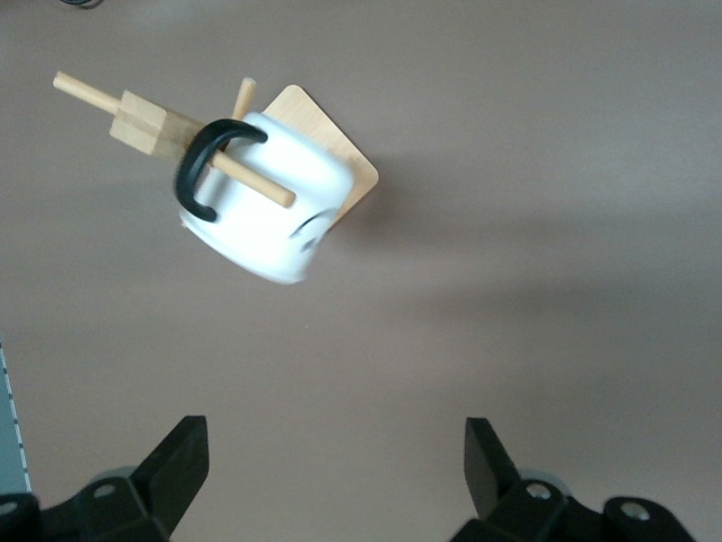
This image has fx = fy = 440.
The cup located at (272, 239) has a width of 10.5 cm.
